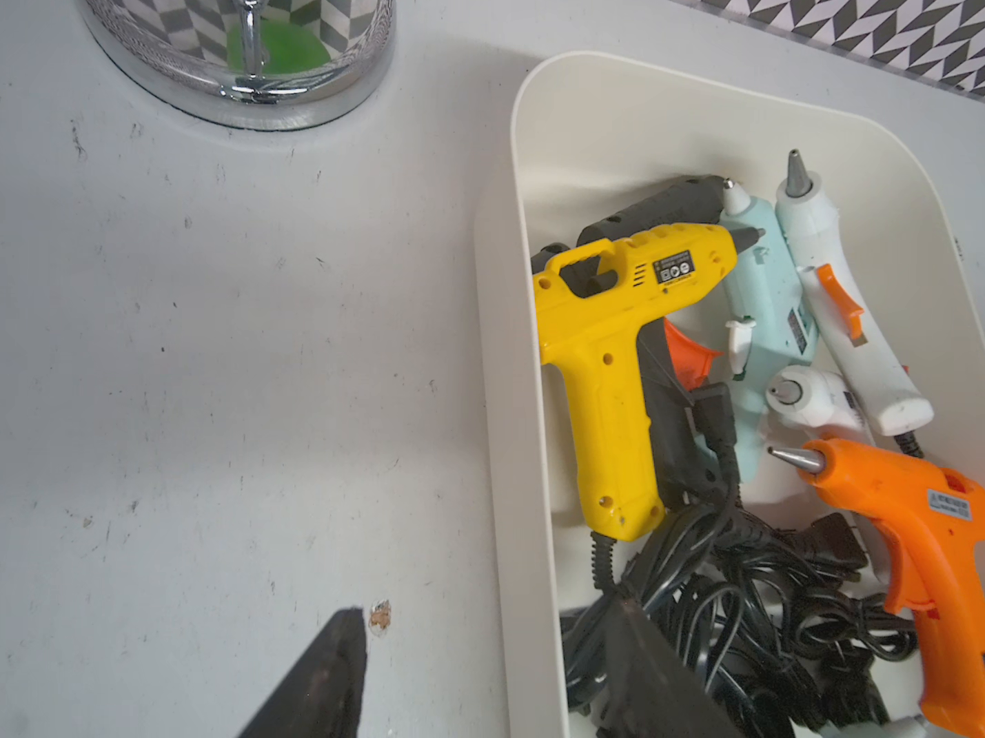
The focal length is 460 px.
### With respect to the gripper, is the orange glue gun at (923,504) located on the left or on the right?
right

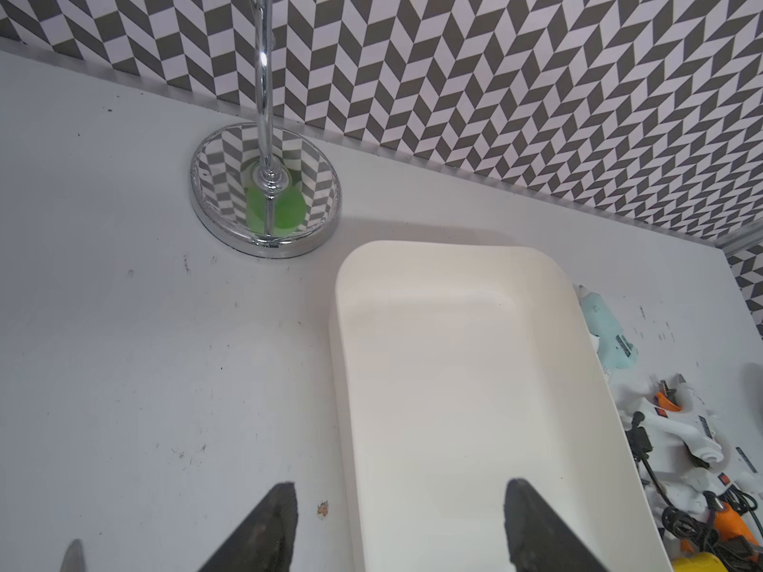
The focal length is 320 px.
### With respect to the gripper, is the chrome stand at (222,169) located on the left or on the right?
left

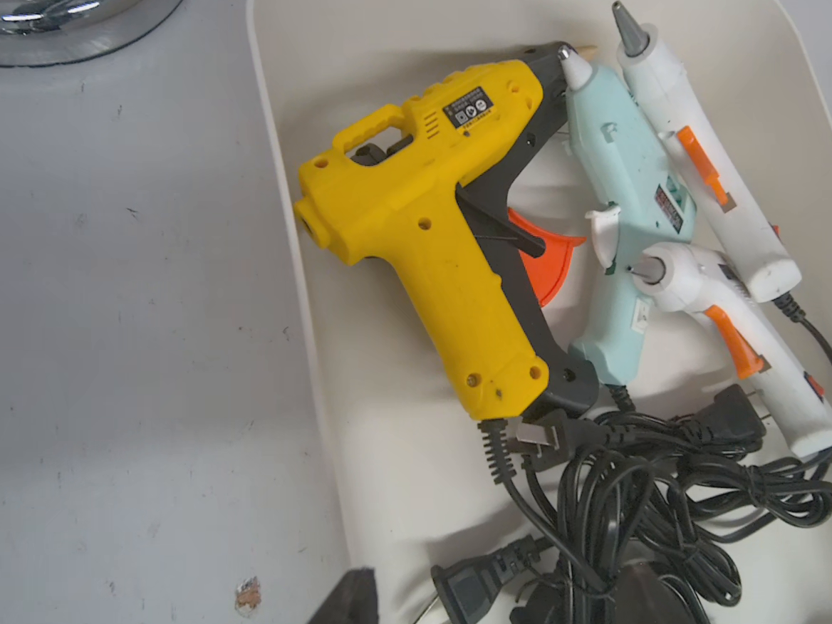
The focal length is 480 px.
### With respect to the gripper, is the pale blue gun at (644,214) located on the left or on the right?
right

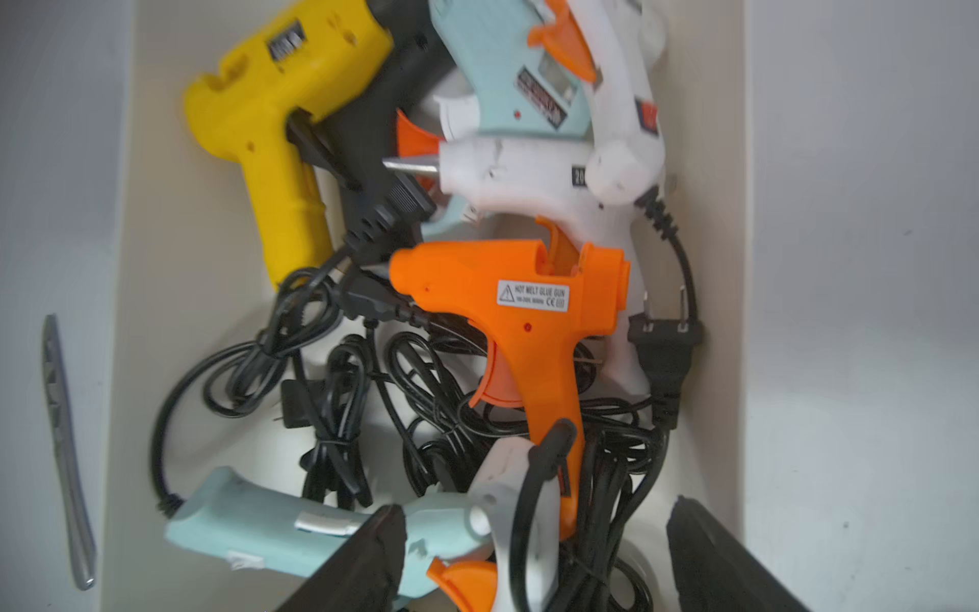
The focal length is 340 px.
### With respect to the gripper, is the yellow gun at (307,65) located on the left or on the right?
left

